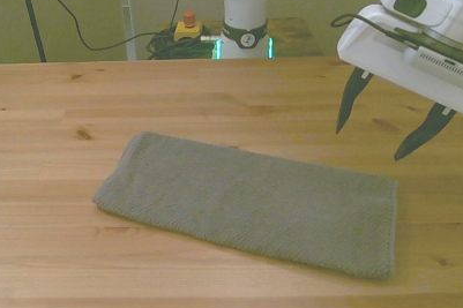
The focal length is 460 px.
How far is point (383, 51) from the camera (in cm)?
54.6
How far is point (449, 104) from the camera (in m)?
0.548
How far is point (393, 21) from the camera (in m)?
0.521
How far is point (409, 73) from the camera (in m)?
0.546
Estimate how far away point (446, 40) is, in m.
0.510
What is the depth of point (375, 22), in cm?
53.3
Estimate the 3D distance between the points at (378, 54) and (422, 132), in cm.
12.0
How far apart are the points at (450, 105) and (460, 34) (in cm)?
10.1
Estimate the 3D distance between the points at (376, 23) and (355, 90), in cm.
9.2
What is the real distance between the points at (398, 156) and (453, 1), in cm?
21.2
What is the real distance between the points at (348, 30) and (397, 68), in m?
0.075
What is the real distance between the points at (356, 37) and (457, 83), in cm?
12.8
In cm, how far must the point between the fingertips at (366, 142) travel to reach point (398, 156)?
4.2
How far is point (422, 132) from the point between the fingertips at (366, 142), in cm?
6.9
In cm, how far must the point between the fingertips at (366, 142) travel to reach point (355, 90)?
8.3
